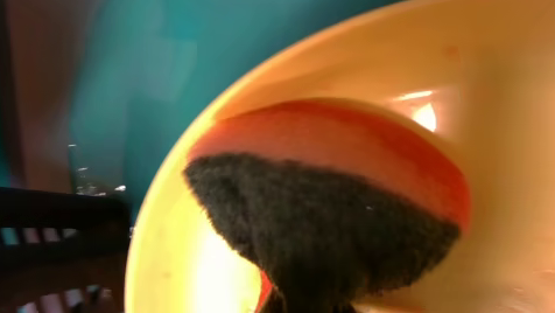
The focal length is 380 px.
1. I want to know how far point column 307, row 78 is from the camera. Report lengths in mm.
Roughly 80mm from the viewpoint.
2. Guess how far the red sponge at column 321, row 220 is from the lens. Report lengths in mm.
The camera is 71mm from the red sponge at column 321, row 220.
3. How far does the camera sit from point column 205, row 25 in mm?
Its depth is about 105mm.
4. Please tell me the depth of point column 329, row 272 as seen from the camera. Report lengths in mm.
That's 72mm.
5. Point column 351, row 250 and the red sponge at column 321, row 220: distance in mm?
I'd say 8mm.
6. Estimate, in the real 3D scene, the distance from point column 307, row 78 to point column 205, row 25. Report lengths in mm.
roughly 40mm
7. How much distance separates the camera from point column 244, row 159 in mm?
76mm, roughly.
